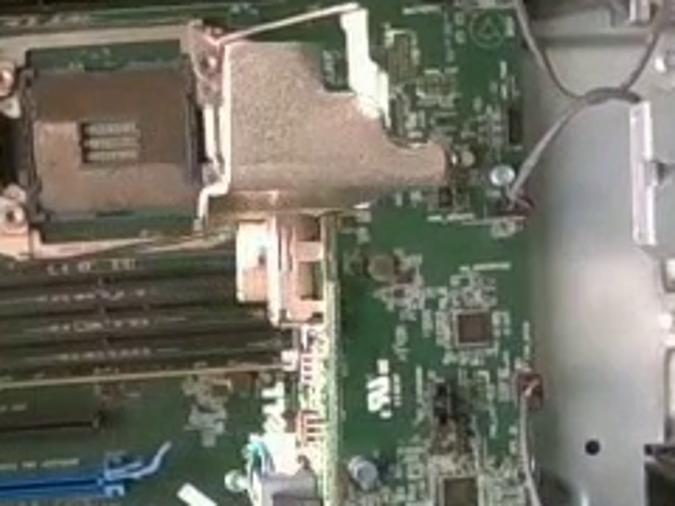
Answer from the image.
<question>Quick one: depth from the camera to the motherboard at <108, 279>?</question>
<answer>About 38.2 cm</answer>
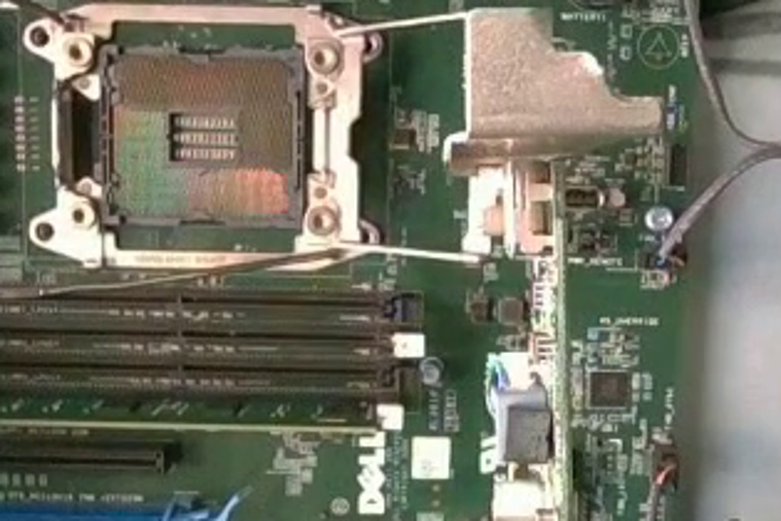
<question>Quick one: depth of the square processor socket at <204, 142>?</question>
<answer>About 28.4 cm</answer>
